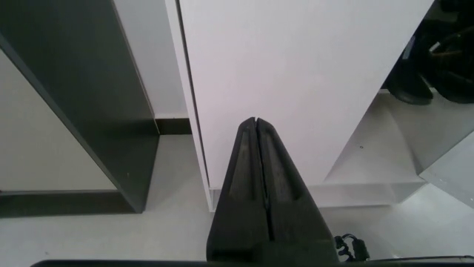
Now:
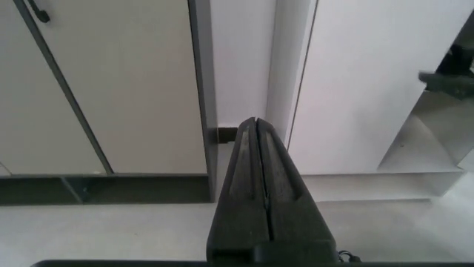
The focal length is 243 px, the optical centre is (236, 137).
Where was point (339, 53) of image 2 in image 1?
[237, 56]
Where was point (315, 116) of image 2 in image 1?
[227, 131]
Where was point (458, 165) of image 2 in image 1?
[420, 175]
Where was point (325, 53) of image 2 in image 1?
[215, 57]
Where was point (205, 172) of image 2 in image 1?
[115, 187]
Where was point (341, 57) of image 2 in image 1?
[241, 61]
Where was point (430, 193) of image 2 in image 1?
[390, 200]
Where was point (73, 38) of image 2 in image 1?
out of view
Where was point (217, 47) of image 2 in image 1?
[126, 25]
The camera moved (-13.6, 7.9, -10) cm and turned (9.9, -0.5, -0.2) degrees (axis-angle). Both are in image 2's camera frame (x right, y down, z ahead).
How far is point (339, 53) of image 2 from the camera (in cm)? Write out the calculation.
Same point in image 1: (237, 56)
Lens distortion: small
Corrected for the turn = (237, 56) rotated by (-9.9, 0.5, 0.2) degrees = (239, 101)
Parallax in x = 239 − 339 = -100 px
Pixels from centre = 239 − 236 = 3 px
Depth = (focal length × move right − pixels from centre × move ahead) ÷ parallax = (243 × (-13.6) − 3 × (-10)) ÷ (-100) = (-3304.8 − (-30)) ÷ (-100) = -3274.8 ÷ (-100) = 32.7 cm
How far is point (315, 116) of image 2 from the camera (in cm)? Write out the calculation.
Same point in image 1: (227, 131)
Lens distortion: small
Corrected for the turn = (227, 131) rotated by (-9.9, 0.5, 0.2) degrees = (229, 173)
Parallax in x = 229 − 315 = -86 px
Pixels from centre = 229 − 236 = -7 px
Depth = (focal length × move right − pixels from centre × move ahead) ÷ parallax = (243 × (-13.6) − (-7) × (-10)) ÷ (-86) = (-3304.8 − 70) ÷ (-86) = -3374.8 ÷ (-86) = 39.2 cm
